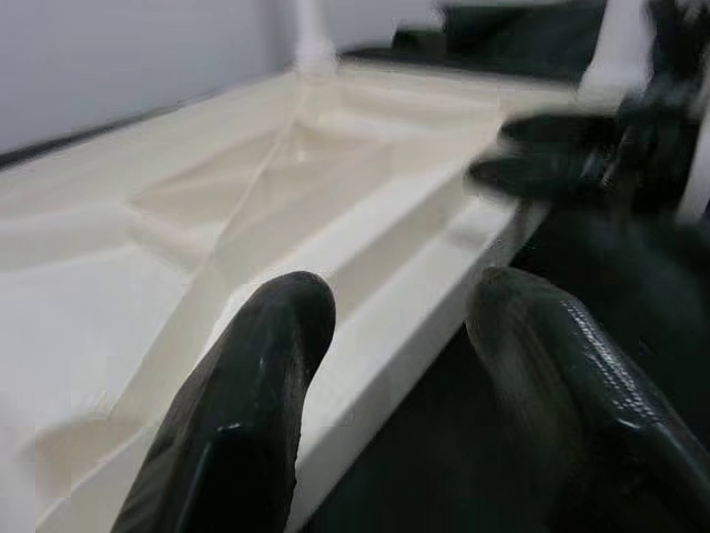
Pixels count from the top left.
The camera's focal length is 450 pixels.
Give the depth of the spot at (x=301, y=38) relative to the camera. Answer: I'd estimate 0.505 m.
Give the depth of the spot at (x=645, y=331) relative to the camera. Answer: I'd estimate 0.214 m.
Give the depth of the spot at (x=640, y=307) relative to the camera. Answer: I'd estimate 0.225 m.
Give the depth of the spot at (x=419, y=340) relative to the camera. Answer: I'd estimate 0.198 m.
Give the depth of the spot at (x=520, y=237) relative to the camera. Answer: I'd estimate 0.258 m.
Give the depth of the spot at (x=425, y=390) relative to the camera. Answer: I'd estimate 0.196 m.
